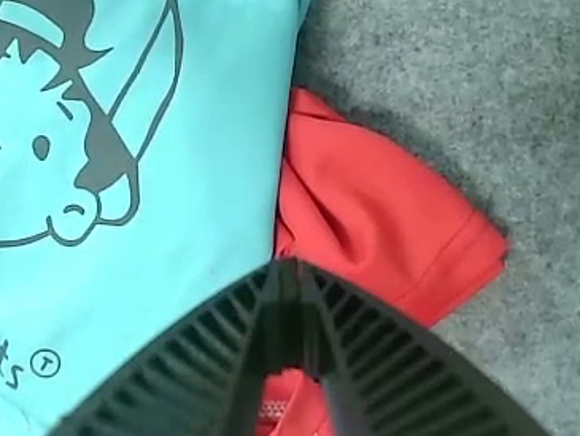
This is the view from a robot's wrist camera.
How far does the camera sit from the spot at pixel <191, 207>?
About 266 millimeters.
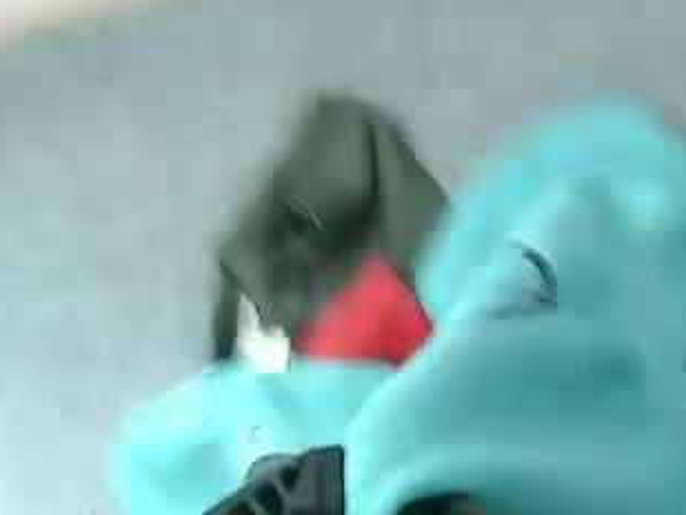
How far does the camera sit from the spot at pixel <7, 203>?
About 532 millimeters.
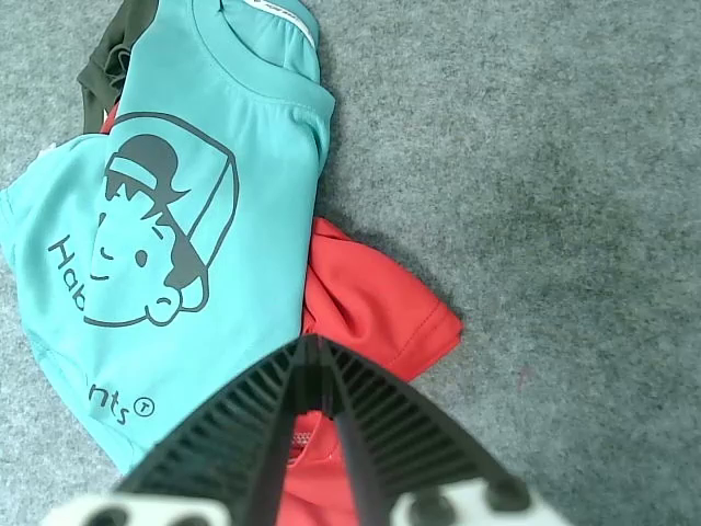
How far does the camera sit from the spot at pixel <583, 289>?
About 273 millimeters.
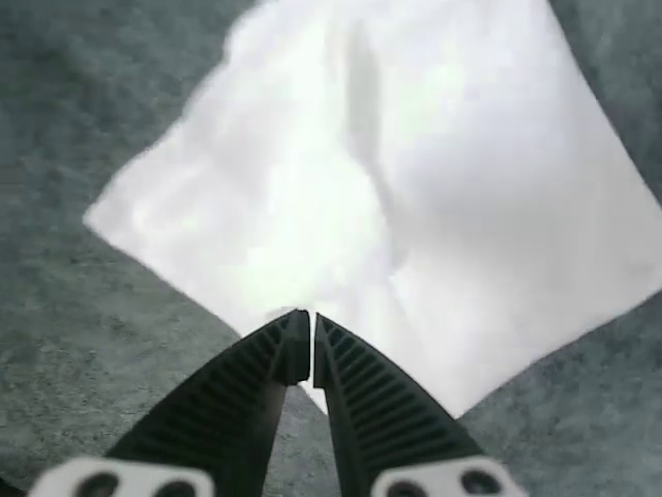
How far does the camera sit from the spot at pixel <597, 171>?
About 176 millimeters.
